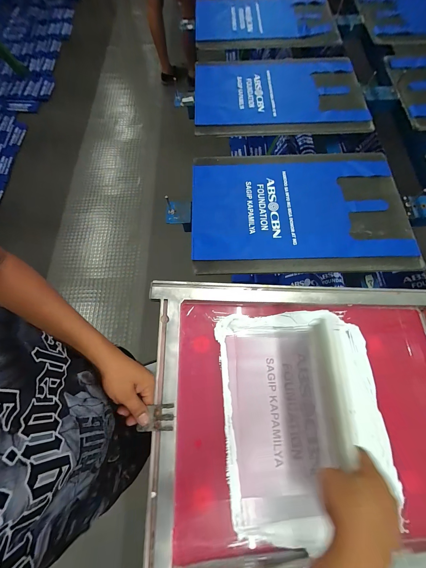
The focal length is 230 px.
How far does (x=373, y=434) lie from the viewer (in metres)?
0.427

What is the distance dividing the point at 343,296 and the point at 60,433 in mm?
535

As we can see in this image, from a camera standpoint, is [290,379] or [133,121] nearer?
[290,379]

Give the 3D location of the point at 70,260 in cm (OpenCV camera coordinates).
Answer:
(-95.3, -16.0, 152.3)

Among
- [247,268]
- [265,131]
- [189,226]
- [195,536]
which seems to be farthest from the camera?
[265,131]

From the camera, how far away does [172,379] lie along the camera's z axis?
399mm

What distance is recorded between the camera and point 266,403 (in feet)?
1.405

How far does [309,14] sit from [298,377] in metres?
1.552

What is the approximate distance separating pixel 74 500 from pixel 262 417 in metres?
0.299

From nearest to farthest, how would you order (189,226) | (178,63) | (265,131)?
(189,226)
(265,131)
(178,63)

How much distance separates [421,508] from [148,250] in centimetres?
155.7

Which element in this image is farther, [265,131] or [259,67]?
[259,67]

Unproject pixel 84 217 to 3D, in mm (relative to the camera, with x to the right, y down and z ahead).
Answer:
(-951, -493, 1675)

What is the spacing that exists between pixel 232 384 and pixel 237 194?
1.739ft

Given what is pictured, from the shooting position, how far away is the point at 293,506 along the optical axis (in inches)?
14.85

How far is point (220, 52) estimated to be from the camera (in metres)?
1.025

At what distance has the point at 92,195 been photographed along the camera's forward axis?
5.677 ft

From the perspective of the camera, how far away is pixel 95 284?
147.5 centimetres

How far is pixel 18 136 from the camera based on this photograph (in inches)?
69.65

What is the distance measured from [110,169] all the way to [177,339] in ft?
6.125

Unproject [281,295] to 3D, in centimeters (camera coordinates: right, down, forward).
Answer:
(14.5, 2.4, 48.1)

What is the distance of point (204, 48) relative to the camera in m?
1.009

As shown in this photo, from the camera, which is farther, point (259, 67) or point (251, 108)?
point (259, 67)
